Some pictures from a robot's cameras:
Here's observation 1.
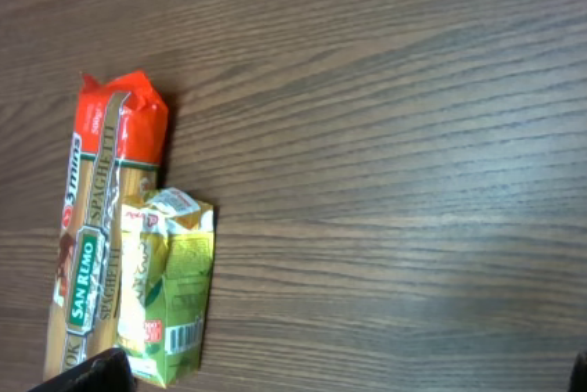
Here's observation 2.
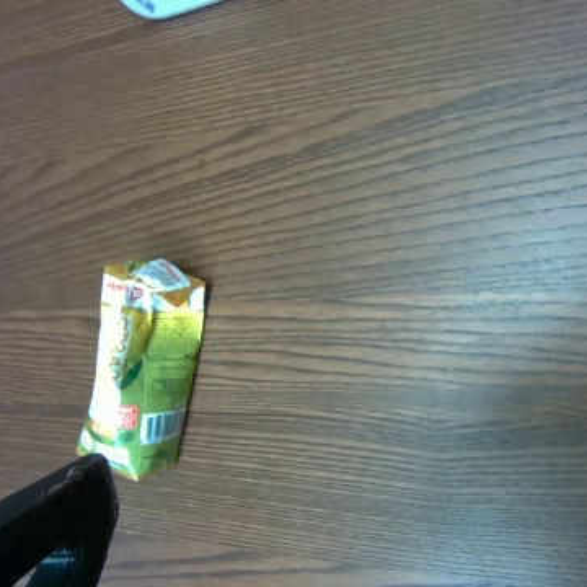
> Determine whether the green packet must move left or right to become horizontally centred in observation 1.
right
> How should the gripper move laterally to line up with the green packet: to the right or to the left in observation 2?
left
